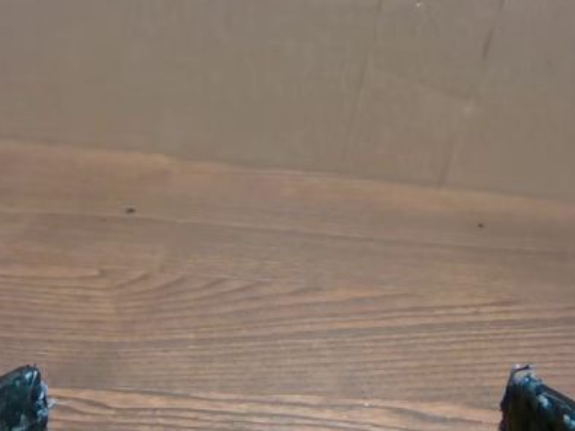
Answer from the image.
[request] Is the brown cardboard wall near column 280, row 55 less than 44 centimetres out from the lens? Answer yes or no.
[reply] No
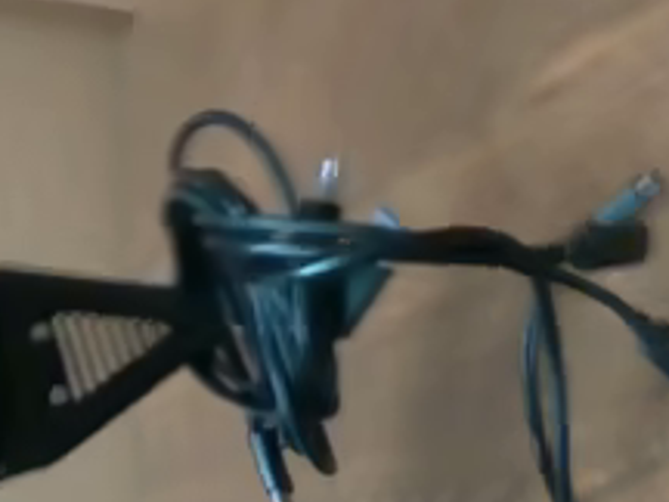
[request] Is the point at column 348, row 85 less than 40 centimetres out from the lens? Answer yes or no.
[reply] No
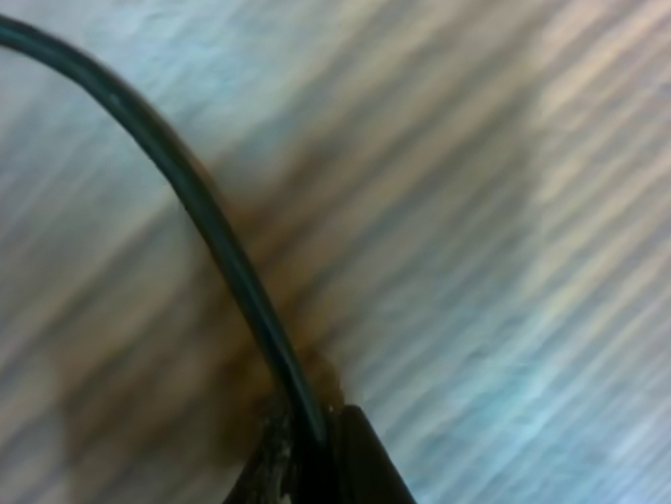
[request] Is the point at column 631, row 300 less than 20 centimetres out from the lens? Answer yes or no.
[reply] Yes
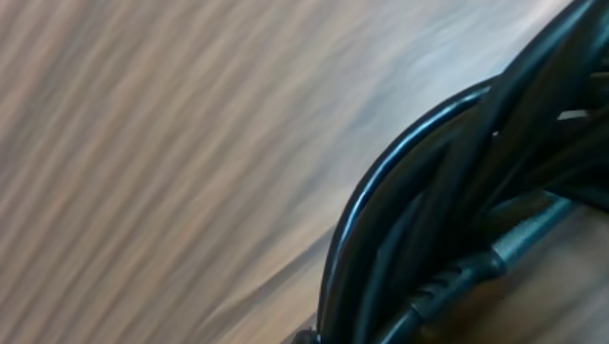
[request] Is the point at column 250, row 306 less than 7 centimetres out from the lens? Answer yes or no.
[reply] No
